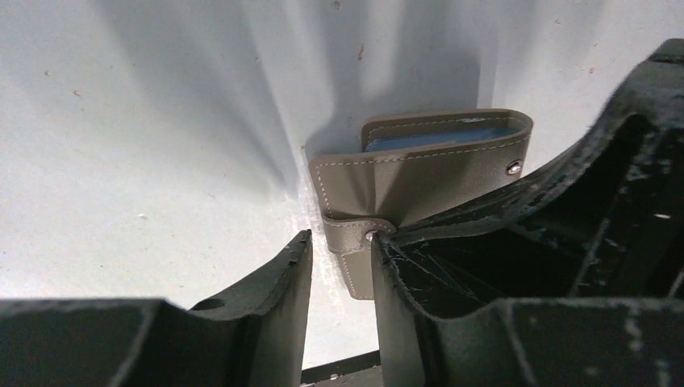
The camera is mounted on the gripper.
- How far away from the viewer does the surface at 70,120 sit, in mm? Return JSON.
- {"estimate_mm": 116}
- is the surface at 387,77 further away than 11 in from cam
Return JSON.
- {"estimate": false}
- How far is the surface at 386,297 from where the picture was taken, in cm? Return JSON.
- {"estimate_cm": 9.1}
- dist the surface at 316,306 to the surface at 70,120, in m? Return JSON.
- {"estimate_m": 0.154}
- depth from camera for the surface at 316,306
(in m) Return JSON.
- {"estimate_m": 0.211}
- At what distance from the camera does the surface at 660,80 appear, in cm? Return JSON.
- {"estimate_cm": 6.4}
